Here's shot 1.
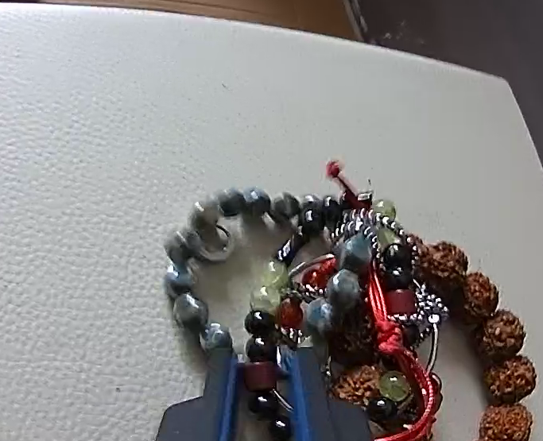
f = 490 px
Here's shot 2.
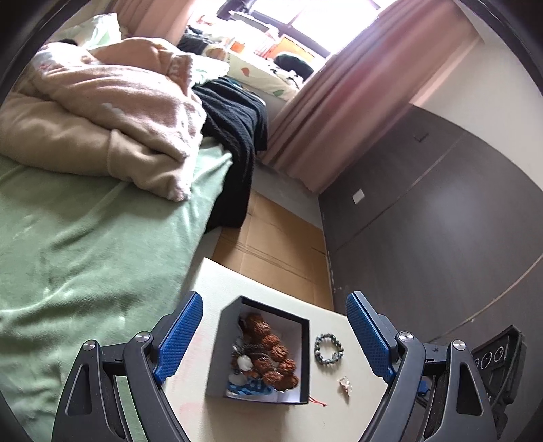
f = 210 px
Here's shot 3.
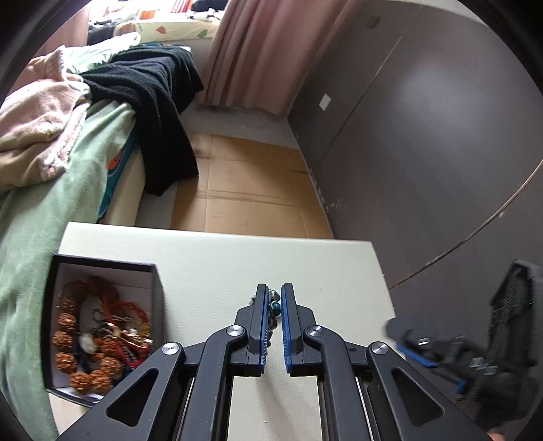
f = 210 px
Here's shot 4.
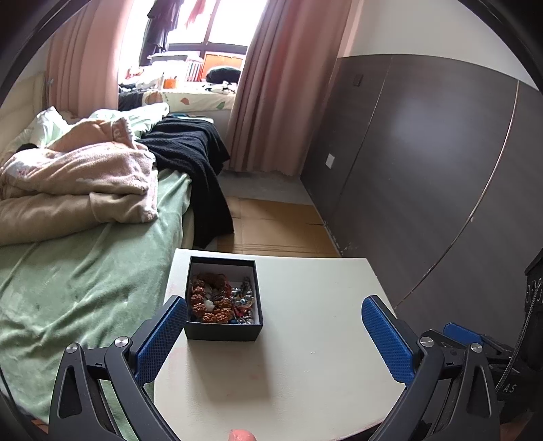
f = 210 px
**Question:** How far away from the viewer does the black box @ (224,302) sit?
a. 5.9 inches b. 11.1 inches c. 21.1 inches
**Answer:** b

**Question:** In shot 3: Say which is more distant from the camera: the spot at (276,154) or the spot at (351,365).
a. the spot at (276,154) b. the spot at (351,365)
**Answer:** a

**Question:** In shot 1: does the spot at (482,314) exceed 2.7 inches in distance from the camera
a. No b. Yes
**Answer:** b

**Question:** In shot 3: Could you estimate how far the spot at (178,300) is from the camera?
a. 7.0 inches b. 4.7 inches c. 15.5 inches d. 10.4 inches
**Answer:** a

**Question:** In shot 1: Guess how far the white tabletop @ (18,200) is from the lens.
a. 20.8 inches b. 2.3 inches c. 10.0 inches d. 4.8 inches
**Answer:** d

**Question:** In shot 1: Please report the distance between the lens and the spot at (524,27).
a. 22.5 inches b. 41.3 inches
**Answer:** a

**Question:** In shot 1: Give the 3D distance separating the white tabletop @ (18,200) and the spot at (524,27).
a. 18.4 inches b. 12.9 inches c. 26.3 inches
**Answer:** c

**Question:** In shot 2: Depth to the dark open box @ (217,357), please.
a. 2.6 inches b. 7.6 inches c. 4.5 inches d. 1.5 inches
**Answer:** b

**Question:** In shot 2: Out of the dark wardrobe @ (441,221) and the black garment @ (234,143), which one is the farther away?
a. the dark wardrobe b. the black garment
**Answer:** a

